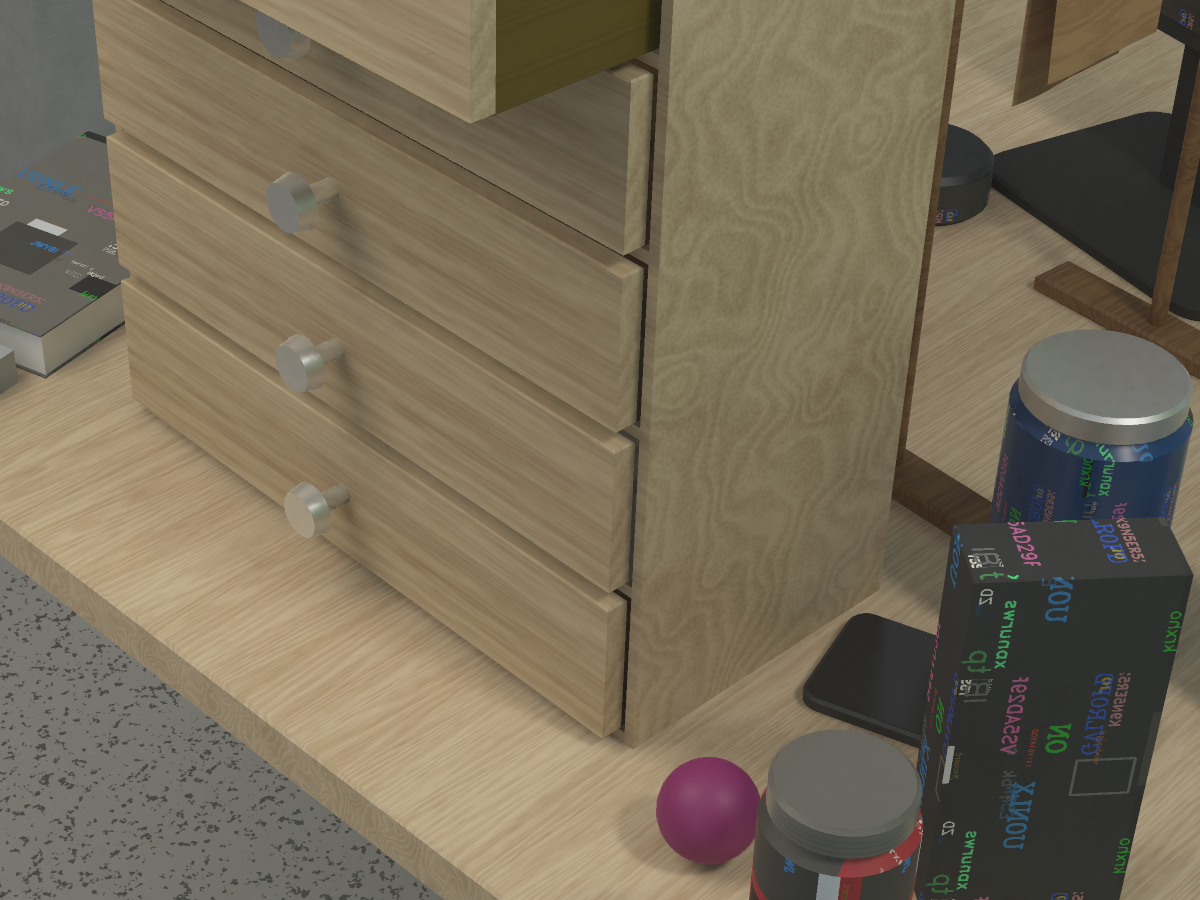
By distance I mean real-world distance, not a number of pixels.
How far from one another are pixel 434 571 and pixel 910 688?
0.765 feet

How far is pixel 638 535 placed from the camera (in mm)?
1012

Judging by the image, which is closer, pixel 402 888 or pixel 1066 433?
pixel 1066 433

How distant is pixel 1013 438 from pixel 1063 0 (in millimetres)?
222

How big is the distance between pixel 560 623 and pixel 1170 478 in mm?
287

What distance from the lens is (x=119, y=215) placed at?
1.22 m

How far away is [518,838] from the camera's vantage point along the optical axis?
103.3 centimetres

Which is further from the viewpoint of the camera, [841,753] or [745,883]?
[745,883]

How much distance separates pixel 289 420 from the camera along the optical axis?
1170 millimetres

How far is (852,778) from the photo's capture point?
0.86 meters

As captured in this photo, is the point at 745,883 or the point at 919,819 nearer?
the point at 919,819

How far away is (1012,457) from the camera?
1.09m

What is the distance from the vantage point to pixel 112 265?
53.52 inches

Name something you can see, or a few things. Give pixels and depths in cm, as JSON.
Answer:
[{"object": "jar", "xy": [838, 821], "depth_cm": 84.3}]

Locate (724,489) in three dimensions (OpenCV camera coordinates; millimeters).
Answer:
(55, 17, 1038)

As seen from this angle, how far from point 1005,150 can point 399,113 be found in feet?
2.22

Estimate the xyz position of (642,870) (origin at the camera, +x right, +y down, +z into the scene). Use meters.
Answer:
(0.018, 0.183, 1.019)

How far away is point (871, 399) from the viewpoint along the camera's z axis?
3.589ft
